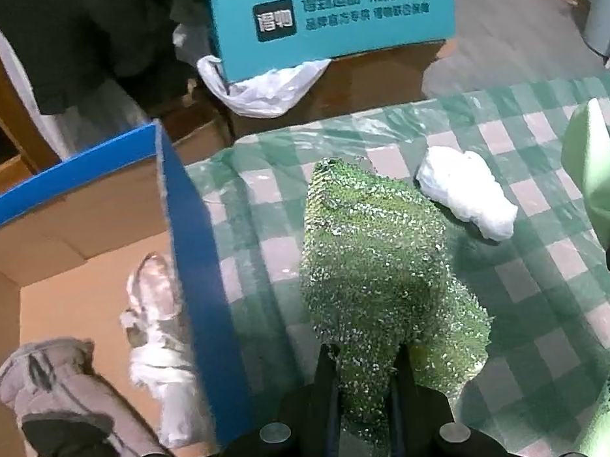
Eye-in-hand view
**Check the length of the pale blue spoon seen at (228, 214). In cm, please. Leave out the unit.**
Not in view

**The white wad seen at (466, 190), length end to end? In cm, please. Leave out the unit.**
8.8

